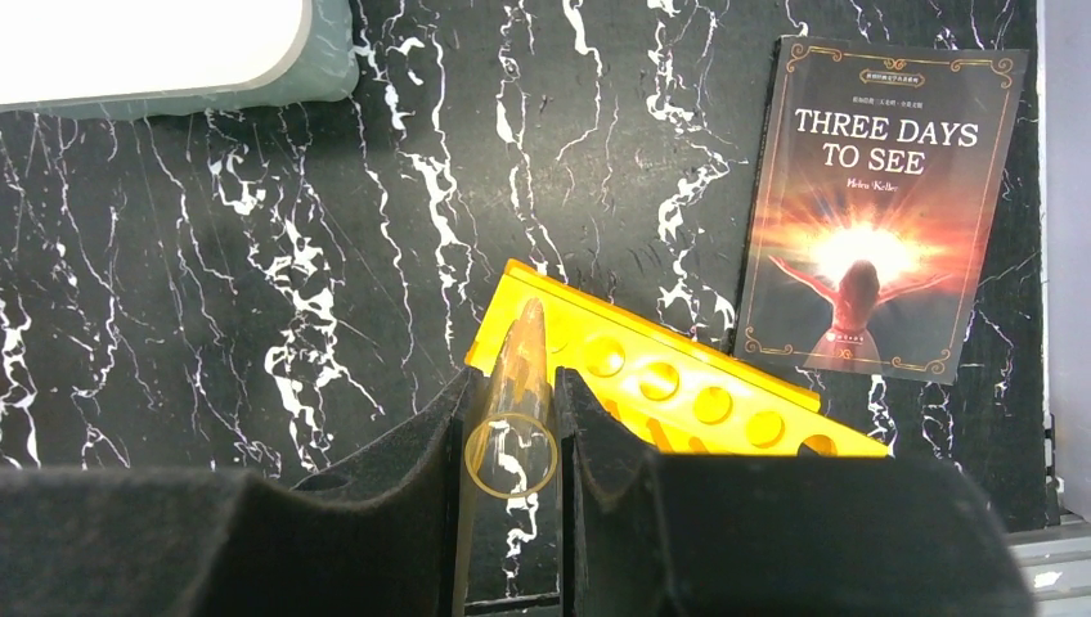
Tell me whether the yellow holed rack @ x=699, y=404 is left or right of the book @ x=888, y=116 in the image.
Left
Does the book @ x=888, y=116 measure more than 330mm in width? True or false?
False
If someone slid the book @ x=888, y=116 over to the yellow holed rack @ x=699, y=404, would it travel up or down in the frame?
Down
